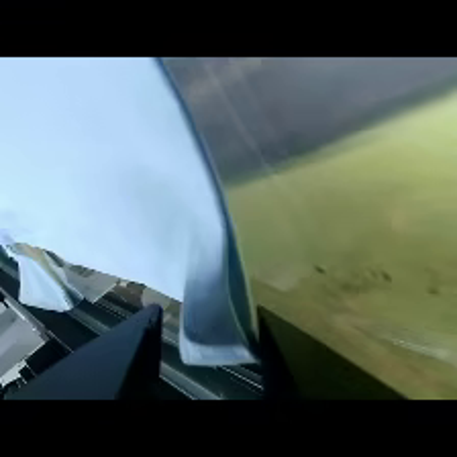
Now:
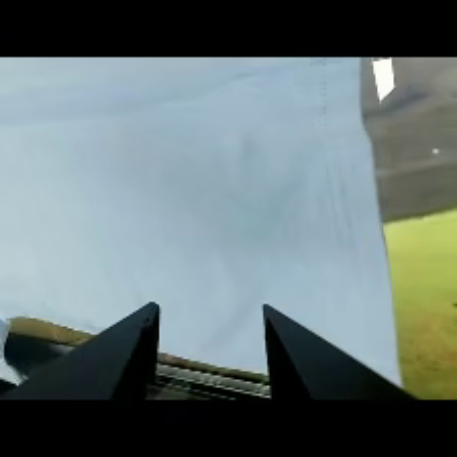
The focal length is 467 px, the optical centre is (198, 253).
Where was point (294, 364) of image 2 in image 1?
on the gripper
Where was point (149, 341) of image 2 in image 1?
on the gripper
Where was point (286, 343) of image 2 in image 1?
on the gripper
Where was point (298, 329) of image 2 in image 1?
on the gripper
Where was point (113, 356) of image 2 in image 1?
on the gripper
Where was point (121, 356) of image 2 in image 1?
on the gripper
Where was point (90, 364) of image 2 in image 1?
on the gripper
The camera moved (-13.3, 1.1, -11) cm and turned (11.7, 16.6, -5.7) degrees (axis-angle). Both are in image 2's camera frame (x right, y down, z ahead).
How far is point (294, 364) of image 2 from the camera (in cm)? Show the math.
In image 1: it moves with the camera, so can't triangulate
Depth ~ 12.5 cm
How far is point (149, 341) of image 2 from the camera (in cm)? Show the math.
In image 1: it moves with the camera, so can't triangulate
Depth ~ 15.0 cm
